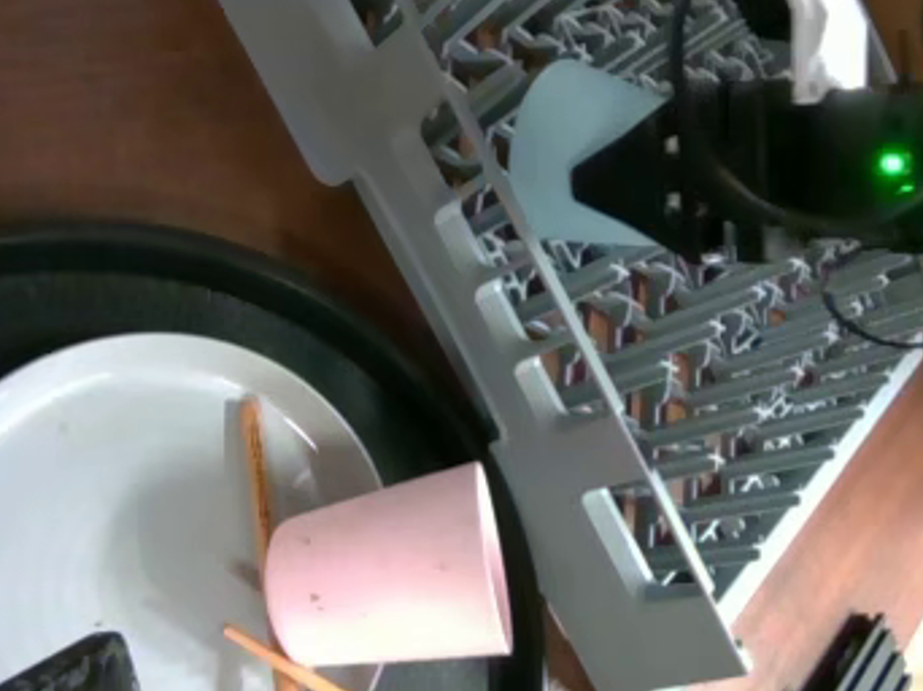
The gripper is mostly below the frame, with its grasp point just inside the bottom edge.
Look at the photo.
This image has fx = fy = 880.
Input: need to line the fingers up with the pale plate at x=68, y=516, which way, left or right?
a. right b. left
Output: b
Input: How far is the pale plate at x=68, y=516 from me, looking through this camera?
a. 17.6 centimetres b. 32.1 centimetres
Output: b
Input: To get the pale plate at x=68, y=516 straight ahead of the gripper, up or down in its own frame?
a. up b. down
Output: b
